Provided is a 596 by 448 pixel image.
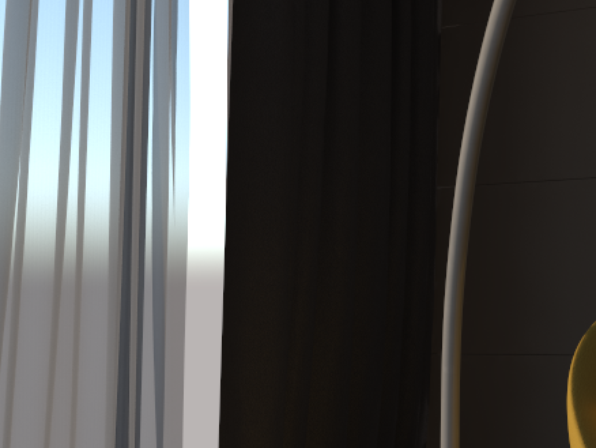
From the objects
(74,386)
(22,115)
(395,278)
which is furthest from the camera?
(395,278)

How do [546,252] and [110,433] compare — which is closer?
[110,433]

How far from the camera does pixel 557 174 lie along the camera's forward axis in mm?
4763

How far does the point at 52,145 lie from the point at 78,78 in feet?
0.75

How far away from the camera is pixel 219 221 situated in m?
4.20

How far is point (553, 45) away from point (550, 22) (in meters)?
0.10

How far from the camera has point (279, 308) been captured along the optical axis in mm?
3449

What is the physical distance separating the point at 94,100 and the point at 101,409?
2.70 feet

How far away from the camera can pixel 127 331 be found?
11.5ft

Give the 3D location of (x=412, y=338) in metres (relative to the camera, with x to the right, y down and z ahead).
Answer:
(0.45, 0.45, 4.77)

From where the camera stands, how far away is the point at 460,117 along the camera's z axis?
16.6ft

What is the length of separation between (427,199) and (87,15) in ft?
6.15

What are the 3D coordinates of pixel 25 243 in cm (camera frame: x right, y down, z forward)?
(-66, 4, 313)

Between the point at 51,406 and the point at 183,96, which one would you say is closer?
the point at 51,406

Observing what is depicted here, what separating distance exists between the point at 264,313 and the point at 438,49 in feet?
6.83

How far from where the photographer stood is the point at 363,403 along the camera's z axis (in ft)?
14.2

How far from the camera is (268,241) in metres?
3.44

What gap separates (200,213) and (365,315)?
70cm

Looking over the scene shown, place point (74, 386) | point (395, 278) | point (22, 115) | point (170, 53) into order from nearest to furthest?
point (22, 115)
point (74, 386)
point (170, 53)
point (395, 278)

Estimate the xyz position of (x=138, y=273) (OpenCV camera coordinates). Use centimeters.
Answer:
(-45, 13, 361)

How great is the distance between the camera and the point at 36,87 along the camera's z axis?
317cm

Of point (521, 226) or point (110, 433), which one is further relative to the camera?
point (521, 226)

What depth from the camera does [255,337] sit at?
11.2 ft
